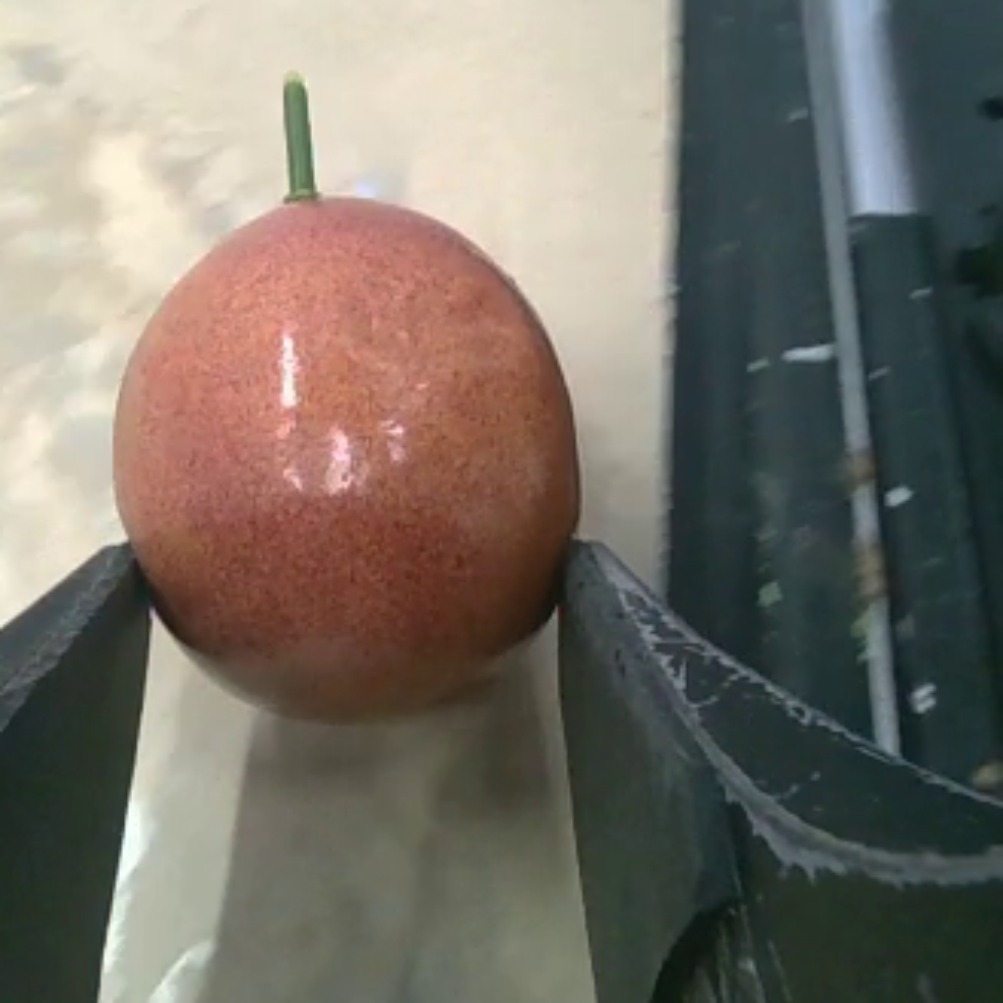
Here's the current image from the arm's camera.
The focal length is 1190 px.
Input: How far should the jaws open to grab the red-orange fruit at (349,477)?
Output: 2.1 inches.
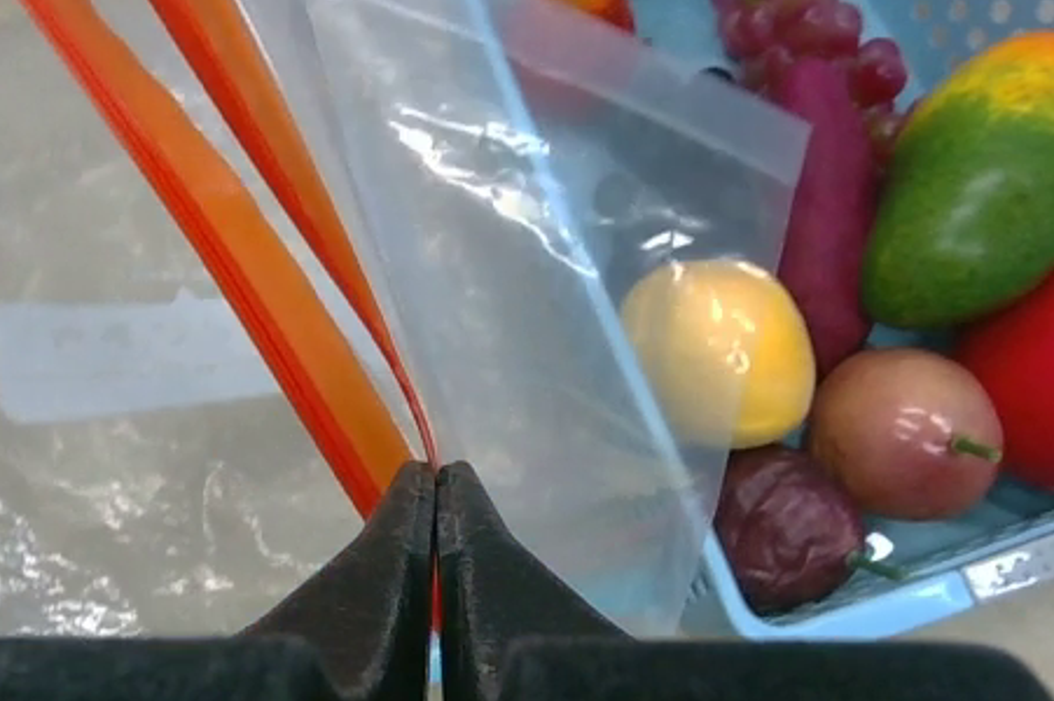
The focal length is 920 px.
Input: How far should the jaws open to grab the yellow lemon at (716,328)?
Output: 2.0 inches.
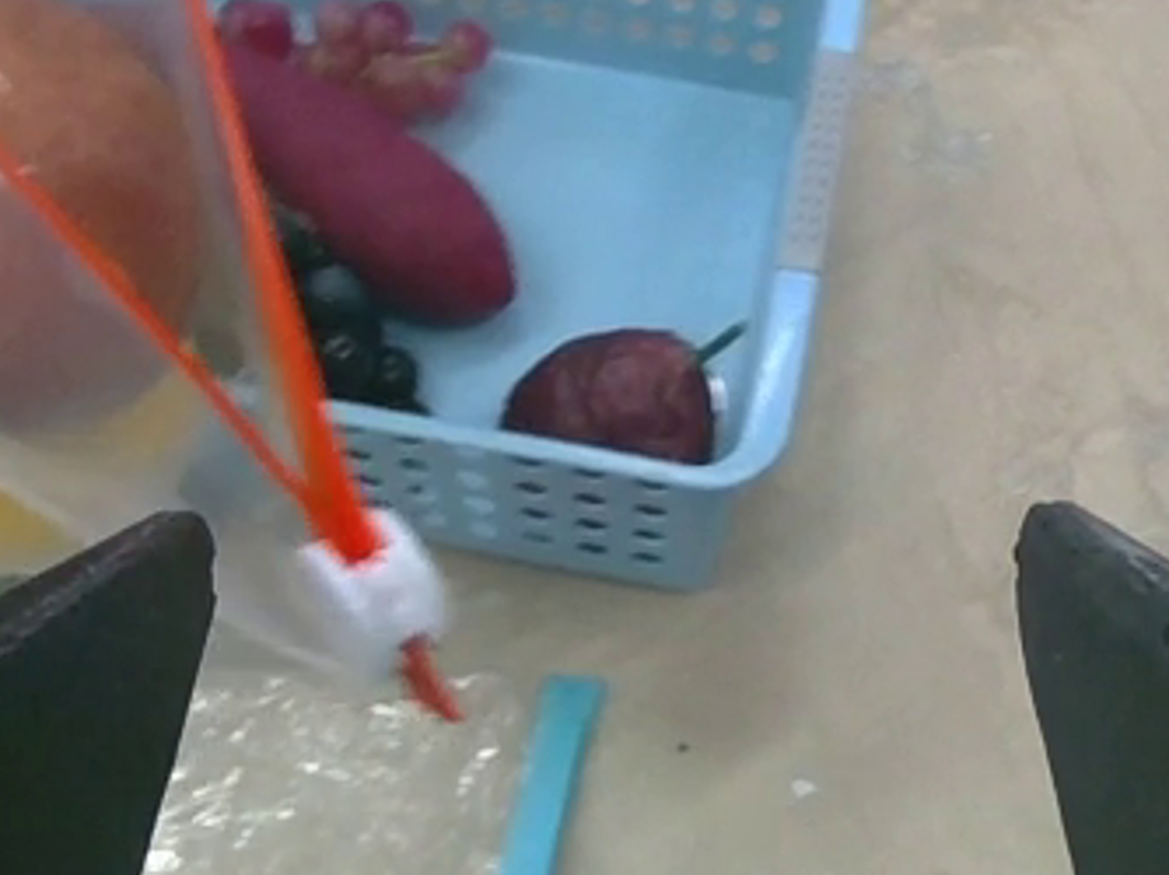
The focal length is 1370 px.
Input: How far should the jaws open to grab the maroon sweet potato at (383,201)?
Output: 1.5 inches.
